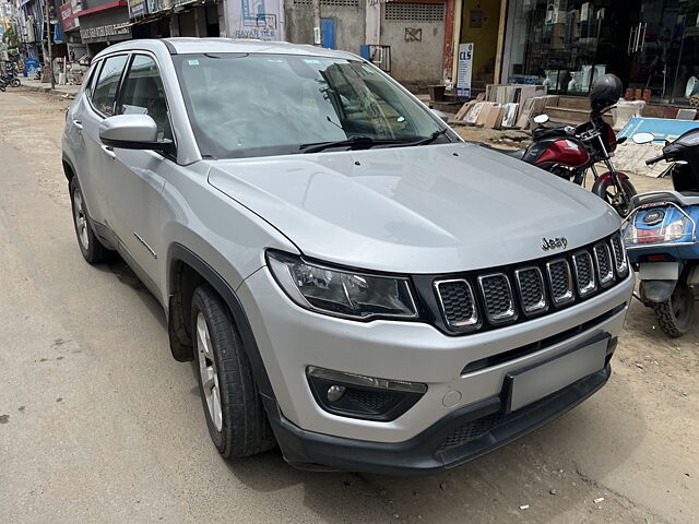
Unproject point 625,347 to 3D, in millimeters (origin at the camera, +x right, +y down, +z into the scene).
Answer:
(1733, 539, 3602)

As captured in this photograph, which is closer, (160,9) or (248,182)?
(248,182)

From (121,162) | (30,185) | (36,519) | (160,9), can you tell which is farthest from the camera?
(160,9)

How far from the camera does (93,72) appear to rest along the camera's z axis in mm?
4656

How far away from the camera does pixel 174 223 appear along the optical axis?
2582mm

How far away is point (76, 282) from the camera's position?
4.59m

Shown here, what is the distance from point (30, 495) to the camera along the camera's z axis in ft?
7.70

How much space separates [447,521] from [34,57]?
267ft

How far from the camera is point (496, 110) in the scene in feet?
40.6

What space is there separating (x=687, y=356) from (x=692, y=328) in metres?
0.46

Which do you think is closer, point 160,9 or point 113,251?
point 113,251

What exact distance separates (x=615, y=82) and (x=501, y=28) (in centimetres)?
989

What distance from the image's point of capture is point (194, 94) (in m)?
2.89

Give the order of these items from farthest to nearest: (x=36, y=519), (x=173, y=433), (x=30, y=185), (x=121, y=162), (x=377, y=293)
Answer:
(x=30, y=185) → (x=121, y=162) → (x=173, y=433) → (x=36, y=519) → (x=377, y=293)

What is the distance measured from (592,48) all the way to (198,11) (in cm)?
1856

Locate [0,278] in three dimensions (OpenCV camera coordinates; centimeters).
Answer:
(-285, 14, 468)

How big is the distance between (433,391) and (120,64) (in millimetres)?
3260

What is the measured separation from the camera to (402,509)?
228 cm

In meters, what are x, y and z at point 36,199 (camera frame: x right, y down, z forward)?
(-4.02, -0.81, 7.36)

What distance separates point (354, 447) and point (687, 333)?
2900 mm

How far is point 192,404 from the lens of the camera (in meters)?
2.97

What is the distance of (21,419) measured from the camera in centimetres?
284

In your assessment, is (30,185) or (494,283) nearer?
(494,283)
